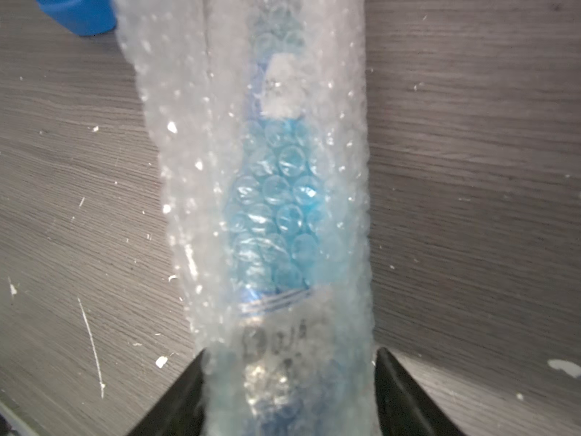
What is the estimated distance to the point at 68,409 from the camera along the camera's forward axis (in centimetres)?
22.7

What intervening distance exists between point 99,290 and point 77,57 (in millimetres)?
181

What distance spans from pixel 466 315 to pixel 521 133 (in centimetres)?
8.0

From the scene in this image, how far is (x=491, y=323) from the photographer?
0.352 feet

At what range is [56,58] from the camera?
0.728 ft

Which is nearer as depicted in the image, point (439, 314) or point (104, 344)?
point (439, 314)

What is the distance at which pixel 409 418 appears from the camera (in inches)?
2.56

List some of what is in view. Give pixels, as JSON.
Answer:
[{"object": "wine bottle", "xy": [284, 204]}]

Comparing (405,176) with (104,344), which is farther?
(104,344)

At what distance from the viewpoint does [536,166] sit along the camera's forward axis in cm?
10.0

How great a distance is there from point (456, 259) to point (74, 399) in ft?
1.05

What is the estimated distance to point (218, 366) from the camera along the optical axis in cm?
7.6

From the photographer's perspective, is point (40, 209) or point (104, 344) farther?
point (40, 209)

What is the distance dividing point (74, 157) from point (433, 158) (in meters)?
0.27

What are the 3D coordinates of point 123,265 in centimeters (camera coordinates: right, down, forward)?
(-13.0, 3.5, 19.7)

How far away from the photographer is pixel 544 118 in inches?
3.87

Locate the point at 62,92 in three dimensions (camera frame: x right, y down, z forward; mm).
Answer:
(-195, -101, 220)

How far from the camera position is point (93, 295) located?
211 millimetres
